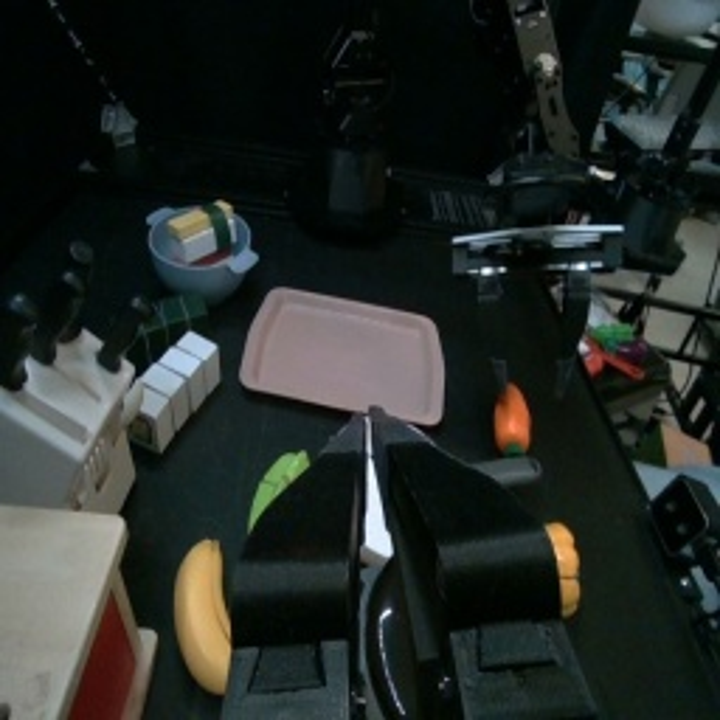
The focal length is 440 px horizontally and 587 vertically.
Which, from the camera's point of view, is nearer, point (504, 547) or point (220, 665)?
point (504, 547)

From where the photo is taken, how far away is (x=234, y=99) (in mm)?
857

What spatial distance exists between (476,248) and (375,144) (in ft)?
1.248

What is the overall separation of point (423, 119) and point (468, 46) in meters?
0.125

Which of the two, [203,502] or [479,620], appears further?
[203,502]

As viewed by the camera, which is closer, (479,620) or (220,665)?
(479,620)

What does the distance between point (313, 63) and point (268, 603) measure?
0.890 m

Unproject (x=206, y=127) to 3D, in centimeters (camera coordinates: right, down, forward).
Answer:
(-31.2, -35.7, 88.5)

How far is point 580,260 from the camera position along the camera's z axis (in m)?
0.358

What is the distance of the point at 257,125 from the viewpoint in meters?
0.879

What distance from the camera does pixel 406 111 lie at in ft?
2.843

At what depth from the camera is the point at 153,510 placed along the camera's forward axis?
1.282ft

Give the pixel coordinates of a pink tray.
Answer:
[344,355]

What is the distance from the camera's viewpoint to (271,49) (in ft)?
2.671

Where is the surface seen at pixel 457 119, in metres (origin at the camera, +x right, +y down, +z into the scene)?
(0.190, -0.365, 0.876)

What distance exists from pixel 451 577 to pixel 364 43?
2.186ft

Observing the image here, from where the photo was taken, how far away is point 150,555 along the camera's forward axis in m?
0.366

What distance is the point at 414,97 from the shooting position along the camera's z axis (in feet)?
2.801
